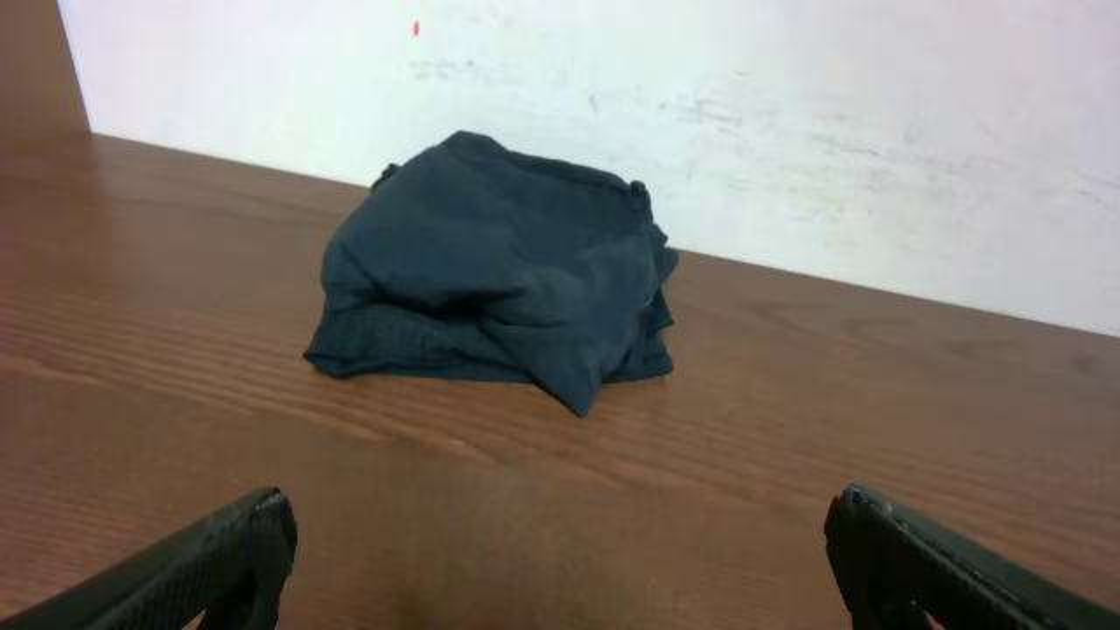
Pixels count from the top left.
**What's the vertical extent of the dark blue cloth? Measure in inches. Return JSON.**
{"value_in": 3.7}

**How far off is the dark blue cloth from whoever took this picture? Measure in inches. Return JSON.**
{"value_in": 13.7}

